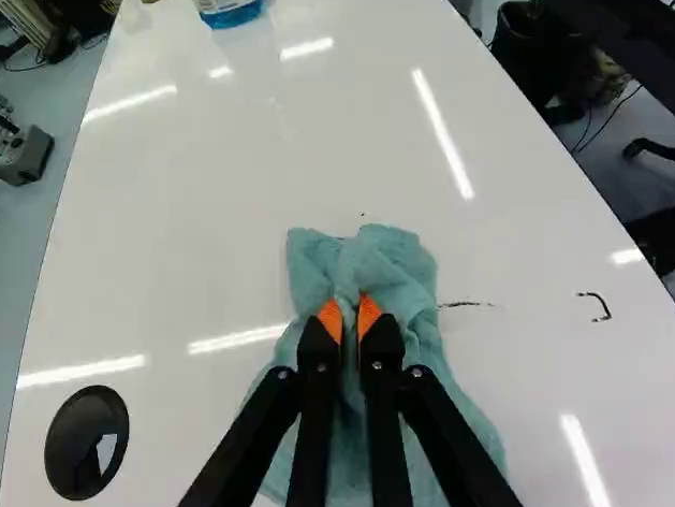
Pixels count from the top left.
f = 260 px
depth of the surface at <187, 346>
Roughly is fine.
Answer:
232 mm
depth of the surface at <138, 89>
Roughly is fine.
Answer:
415 mm
depth of the green towel at pixel <386, 260>
Roughly is fine.
Answer:
184 mm
depth of the surface at <93, 493>
Roughly is fine.
Answer:
193 mm
depth of the surface at <483, 76>
Roughly is fine.
Answer:
312 mm
depth of the surface at <581, 385>
Roughly is fine.
Answer:
171 mm
Along the viewing direction, how far away is the surface at <551, 199>? Roughly is fine.
Answer:
234 mm
camera to the surface at <208, 107> distance pls
Roughly is fine.
Answer:
367 mm
